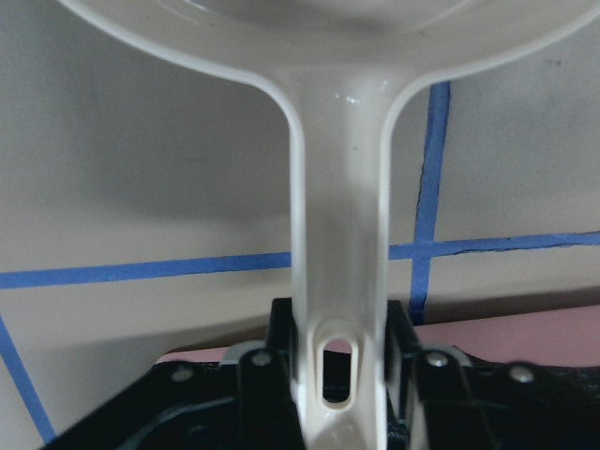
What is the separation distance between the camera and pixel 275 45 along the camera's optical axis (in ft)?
0.53

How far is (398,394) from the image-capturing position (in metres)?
0.11

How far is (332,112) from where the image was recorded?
0.474 feet

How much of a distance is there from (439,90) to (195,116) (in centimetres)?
10.9

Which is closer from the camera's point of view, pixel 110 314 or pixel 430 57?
pixel 430 57

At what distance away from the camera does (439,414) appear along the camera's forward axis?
0.08 m

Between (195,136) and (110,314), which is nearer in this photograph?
(195,136)

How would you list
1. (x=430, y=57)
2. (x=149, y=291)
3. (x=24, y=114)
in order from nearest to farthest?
1. (x=430, y=57)
2. (x=24, y=114)
3. (x=149, y=291)

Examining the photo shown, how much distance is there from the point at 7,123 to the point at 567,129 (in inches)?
10.03

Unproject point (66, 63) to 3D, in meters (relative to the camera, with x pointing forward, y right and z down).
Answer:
(0.178, -0.098, -0.066)

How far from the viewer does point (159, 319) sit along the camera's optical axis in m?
0.23

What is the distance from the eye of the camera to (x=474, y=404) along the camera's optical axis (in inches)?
3.40

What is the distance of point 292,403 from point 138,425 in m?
0.03

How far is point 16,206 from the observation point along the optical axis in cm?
20.0

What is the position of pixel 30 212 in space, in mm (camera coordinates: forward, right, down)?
(201, -127, -5)

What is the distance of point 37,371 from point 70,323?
3.8 cm

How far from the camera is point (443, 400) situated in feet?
0.29

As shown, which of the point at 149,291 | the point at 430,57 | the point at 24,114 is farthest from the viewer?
the point at 149,291

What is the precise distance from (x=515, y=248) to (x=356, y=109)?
0.14 metres

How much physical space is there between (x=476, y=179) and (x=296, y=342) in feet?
0.42

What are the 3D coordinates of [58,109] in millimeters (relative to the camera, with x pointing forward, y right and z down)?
(185, -105, -49)

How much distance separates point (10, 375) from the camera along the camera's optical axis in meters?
0.23

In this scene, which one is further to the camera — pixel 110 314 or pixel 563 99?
pixel 110 314
